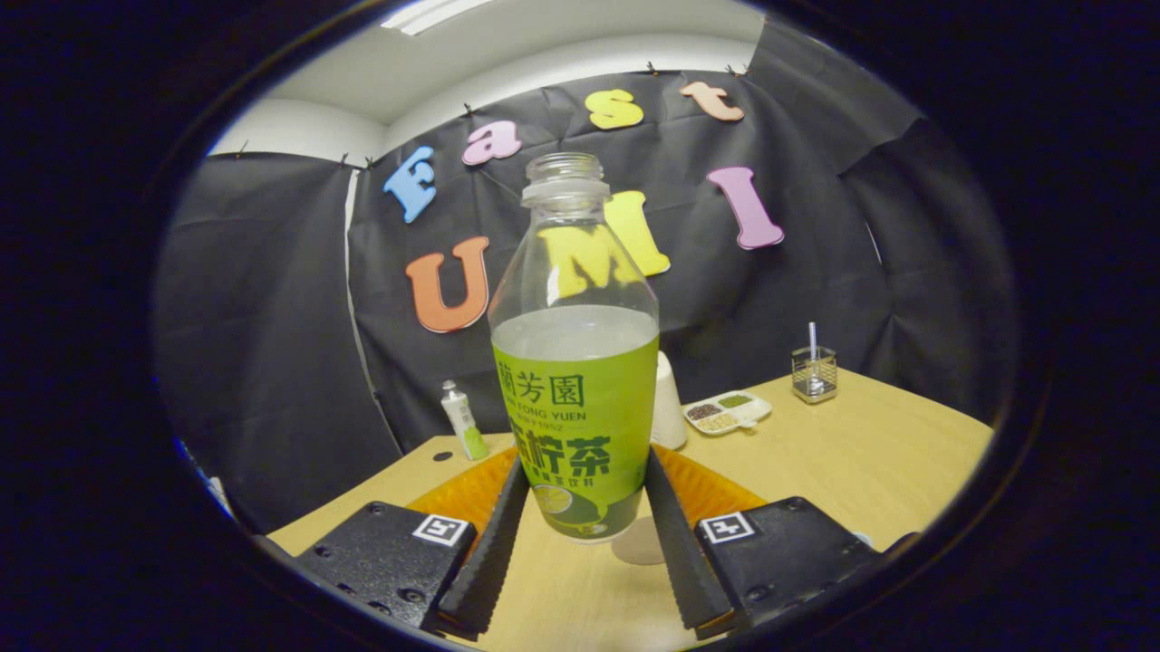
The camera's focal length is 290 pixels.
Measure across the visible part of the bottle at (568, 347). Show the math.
True size ≈ 5.7 cm
Opposite edges: (493, 347), (657, 347)
Size in the image = 657 - 493 = 164 px
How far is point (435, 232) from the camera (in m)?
0.767
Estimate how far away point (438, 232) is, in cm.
76.6
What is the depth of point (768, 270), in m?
0.677
